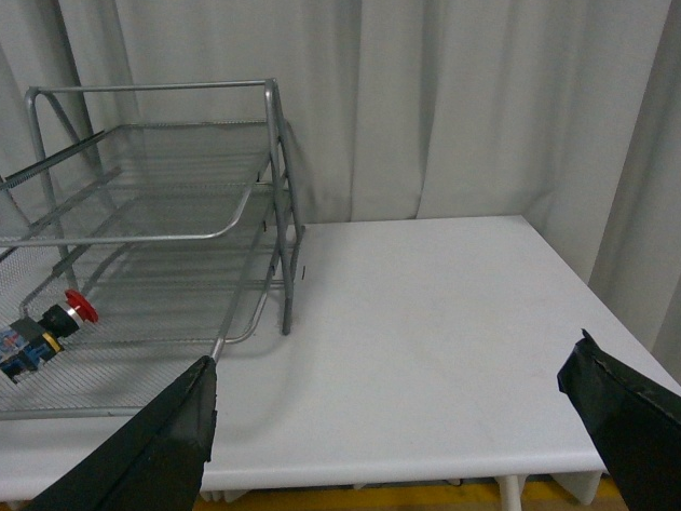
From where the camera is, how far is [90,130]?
646 millimetres

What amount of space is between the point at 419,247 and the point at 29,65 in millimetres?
611

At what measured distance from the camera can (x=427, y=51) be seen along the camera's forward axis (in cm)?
61.4

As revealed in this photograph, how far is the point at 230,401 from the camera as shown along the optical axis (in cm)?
42.6

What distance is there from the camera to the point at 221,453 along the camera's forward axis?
375mm

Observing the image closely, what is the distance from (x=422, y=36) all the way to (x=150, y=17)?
368mm

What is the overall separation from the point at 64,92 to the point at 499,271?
2.097ft

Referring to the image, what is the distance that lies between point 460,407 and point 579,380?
342mm

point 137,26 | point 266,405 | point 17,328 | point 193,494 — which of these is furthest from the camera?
point 137,26

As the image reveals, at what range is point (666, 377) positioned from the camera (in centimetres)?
42.9

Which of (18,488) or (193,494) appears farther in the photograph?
(18,488)

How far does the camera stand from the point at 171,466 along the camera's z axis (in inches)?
3.03

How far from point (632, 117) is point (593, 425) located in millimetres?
672

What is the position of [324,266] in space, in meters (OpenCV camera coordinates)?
(-0.024, 0.016, 0.637)

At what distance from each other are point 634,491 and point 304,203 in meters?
0.680

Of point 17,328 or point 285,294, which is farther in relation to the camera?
point 285,294

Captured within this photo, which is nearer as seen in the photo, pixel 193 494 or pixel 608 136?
pixel 193 494

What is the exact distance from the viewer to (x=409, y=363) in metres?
0.464

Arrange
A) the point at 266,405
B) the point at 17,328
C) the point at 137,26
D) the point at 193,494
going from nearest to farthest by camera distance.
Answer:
the point at 193,494, the point at 17,328, the point at 266,405, the point at 137,26

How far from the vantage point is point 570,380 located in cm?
9.9

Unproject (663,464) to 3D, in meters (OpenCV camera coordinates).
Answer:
(0.056, 0.036, 0.074)

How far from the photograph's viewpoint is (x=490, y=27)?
591 mm

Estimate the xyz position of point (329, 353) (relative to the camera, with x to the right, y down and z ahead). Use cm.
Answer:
(-1.2, 11.0, 48.0)
